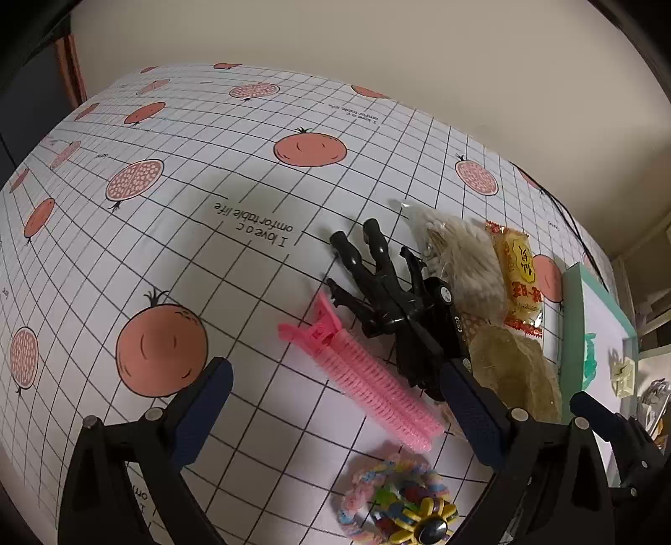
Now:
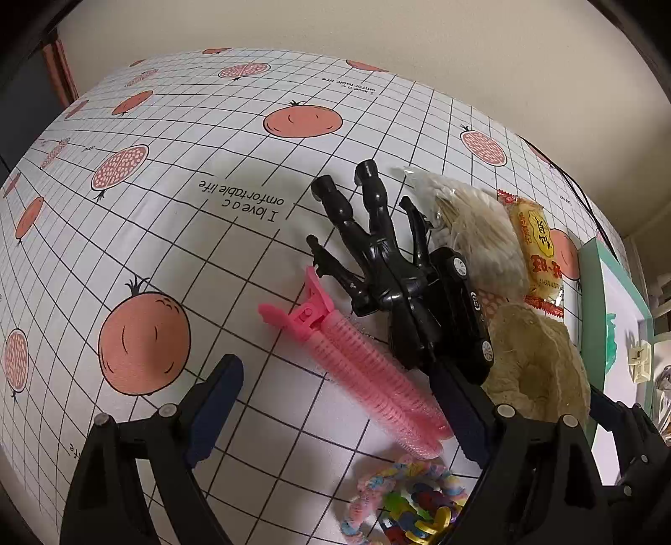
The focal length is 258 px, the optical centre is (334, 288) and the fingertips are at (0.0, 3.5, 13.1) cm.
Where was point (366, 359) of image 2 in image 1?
[368, 370]
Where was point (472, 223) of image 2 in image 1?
[458, 254]
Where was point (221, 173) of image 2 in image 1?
[235, 197]
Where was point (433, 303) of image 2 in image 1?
[429, 325]
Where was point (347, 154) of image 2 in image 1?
[351, 185]
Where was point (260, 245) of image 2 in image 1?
[272, 268]
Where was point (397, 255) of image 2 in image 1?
[397, 287]
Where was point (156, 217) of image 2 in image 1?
[173, 234]
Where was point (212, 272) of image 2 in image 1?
[228, 290]
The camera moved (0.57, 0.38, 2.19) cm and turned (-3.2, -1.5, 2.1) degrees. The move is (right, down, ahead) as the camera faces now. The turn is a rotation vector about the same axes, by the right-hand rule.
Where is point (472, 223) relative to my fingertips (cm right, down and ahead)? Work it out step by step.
Match in image 1: (458, 254)
Lens distortion: too large to triangulate
Estimated depth ~ 13.8 cm
Right of the camera ~ 8.4 cm
Down from the camera ~ -3.9 cm
From the fingertips = (right, down, depth) - fingertips = (8.4, -3.9, 13.8) - (0.0, 3.5, 13.1) = (8.4, -7.4, 0.7) cm
If I closed now, would that point be between the fingertips? no
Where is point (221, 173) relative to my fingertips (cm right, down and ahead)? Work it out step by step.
Match in image 1: (235, 197)
Lens distortion: too large to triangulate
Estimated depth ~ 16.3 cm
Right of the camera ~ -8.3 cm
Down from the camera ~ -8.4 cm
From the fingertips = (right, down, depth) - fingertips = (-8.3, -8.4, 16.3) - (0.0, 3.5, 13.1) = (-8.3, -11.9, 3.2) cm
If I closed now, would that point be between the fingertips? no
